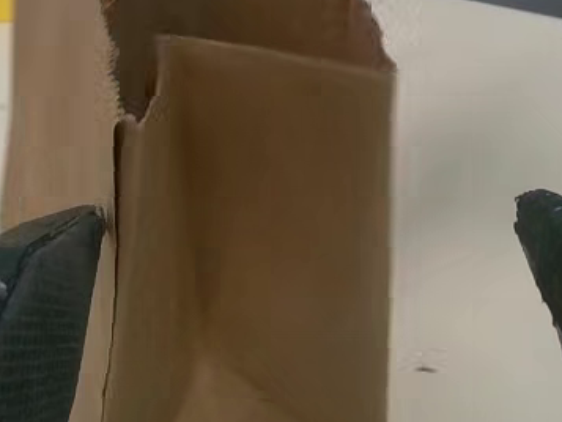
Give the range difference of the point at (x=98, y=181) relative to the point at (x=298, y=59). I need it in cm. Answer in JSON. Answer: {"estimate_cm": -3.7}
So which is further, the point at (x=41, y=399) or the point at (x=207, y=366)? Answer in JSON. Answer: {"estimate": "point at (x=207, y=366)"}
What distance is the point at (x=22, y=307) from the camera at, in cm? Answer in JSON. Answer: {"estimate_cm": 6.8}
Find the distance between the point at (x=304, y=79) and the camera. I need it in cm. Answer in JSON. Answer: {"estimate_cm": 14.6}
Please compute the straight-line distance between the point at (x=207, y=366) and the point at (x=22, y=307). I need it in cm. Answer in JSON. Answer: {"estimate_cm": 15.3}
